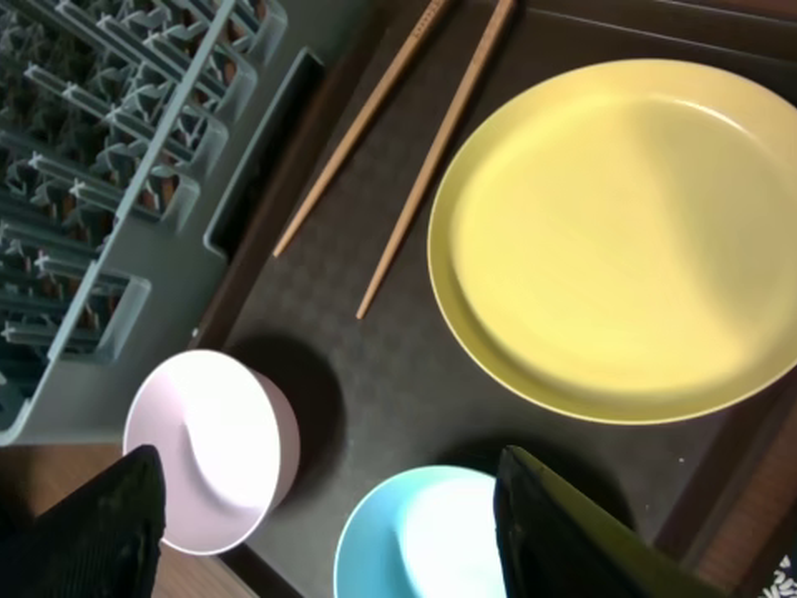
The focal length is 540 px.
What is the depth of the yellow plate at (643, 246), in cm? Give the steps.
True size ≈ 18.2 cm
Edges: (643, 60), (643, 422)
Apparent size = 422 - 60 = 362 px
Distance = focal length × true size / apparent size = 540 × 18.2 / 362 = 27.1 cm
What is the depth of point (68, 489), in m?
0.431
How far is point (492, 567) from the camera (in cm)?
28.2
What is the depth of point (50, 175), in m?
0.443
